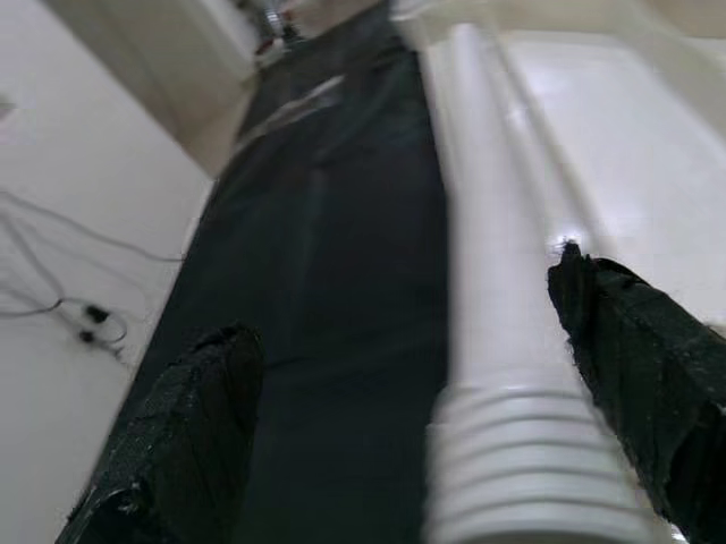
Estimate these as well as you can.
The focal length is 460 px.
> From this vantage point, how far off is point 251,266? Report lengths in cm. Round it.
34
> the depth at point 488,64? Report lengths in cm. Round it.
31
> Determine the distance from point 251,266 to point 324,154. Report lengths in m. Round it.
0.13
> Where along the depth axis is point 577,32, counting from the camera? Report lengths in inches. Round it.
13
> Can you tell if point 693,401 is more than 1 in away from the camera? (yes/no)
yes
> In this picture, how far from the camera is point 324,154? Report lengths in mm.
410
